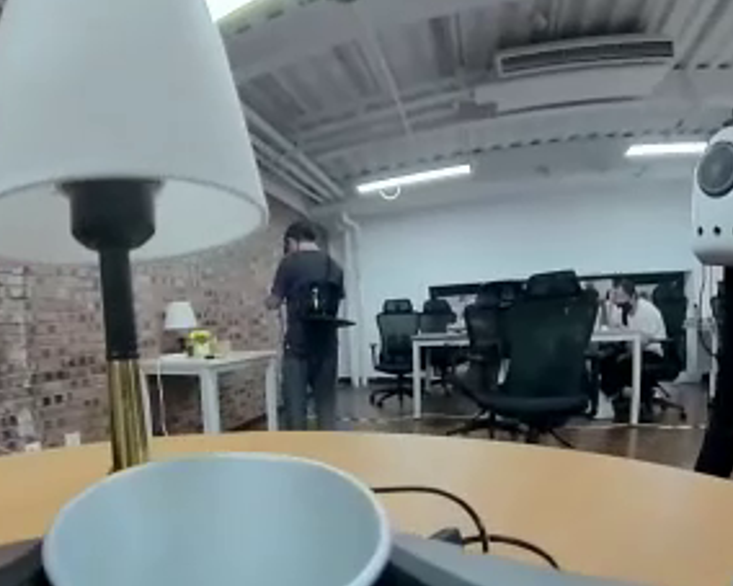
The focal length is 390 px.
Operator: What's farther from the viewpoint: the point at (215, 181) or the point at (406, 321)? Answer in a sentence.
Robot: In terms of distance to the camera, between the point at (215, 181) and the point at (406, 321) the larger belongs to the point at (406, 321).
Operator: So how far away from us is the point at (197, 393) in this picture? Answer in a sentence.
Robot: The distance from the camera to the point at (197, 393) is 2.54 metres.
Operator: Between the point at (538, 336) and the point at (205, 158), which is nearer the lens? Answer in a sentence.
Robot: Looking at the point at (205, 158) and the point at (538, 336), the camera sits closer to the point at (205, 158).
Operator: Hey, which is nearer the camera, the point at (367, 94) or the point at (200, 321)? Answer in a sentence.
Robot: In the depth comparison of the point at (367, 94) and the point at (200, 321), the closer one is the point at (200, 321).
